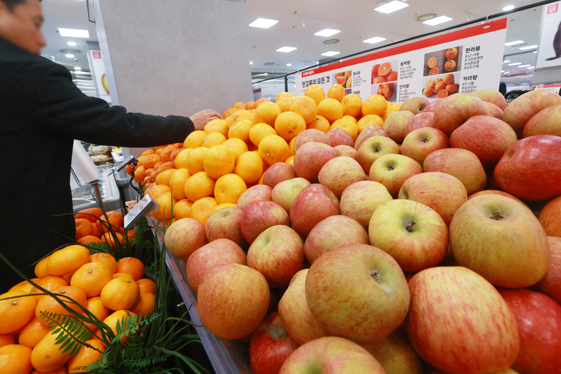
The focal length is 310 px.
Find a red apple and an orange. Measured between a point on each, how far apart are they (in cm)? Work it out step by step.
Red apple: pixel (500, 241), depth ≈ 24.5 cm
Orange: pixel (67, 259), depth ≈ 44.9 cm
Difference across the image ≈ 48.0 cm
Depth difference = 44.9 − 24.5 = 20.4 cm
Straight-line distance = √(difference across the image² + depth difference²) = √(48.0² + 20.4²) = 52.2 cm
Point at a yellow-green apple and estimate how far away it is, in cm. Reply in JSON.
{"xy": [357, 292], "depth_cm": 23.2}
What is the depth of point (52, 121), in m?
0.47
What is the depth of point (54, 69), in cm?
47.4
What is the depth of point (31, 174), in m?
0.48
